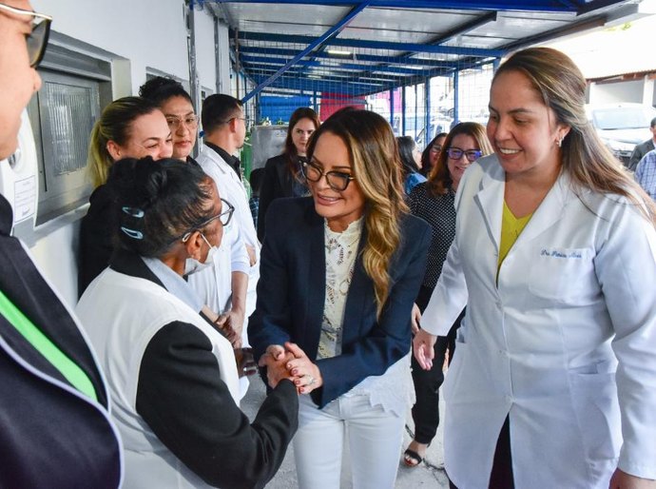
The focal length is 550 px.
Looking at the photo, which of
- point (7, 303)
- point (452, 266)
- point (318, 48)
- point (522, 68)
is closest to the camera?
point (7, 303)

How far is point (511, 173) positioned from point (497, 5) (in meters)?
3.64

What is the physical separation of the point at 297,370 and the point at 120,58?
220 centimetres

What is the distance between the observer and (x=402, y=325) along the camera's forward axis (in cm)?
171

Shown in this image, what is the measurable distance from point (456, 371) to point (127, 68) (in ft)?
7.76

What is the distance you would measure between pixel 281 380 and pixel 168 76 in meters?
3.35

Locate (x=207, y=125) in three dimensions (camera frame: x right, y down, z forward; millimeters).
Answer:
(-751, -745, 3420)

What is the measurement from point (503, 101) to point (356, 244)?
60 cm

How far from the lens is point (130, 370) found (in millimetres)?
1093

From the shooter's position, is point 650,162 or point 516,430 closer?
point 516,430

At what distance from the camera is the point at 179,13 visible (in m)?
4.43

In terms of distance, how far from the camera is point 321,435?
170 centimetres

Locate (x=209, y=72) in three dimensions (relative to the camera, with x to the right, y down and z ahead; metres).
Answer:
(-1.40, -2.03, 6.48)

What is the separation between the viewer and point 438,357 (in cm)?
284

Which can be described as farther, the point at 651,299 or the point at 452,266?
the point at 452,266

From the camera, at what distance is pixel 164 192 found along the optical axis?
1.36m

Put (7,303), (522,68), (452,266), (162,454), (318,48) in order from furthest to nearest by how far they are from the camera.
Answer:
1. (318,48)
2. (452,266)
3. (522,68)
4. (162,454)
5. (7,303)

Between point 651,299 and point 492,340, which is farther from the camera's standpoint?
point 492,340

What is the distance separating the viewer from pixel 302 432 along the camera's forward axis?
171 centimetres

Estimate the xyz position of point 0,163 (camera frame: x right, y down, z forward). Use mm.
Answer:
(-802, -199, 1341)

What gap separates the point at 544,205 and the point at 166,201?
1008 mm

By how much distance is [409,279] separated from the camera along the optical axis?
1719 millimetres

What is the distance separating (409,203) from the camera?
2.94 meters
